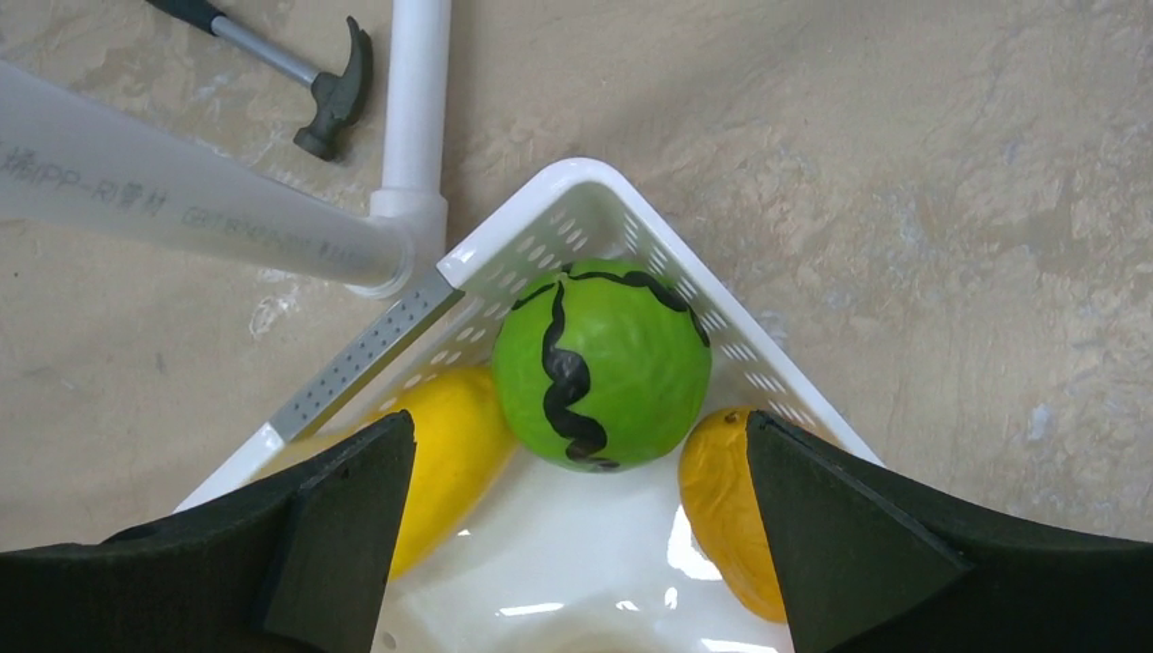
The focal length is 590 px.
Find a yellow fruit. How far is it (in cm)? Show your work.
Pixel: (714, 476)
Opposite edges: (711, 415), (741, 603)
Apparent size = sqrt((741 - 711)^2 + (603 - 415)^2) = 190 px
Actual size: about 7.4 cm
Depth = focal length * actual size / apparent size = 590 * 7.4 / 190 = 23.0 cm
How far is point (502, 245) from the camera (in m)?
0.19
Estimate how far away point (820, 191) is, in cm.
26.1
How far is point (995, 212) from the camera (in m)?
0.25
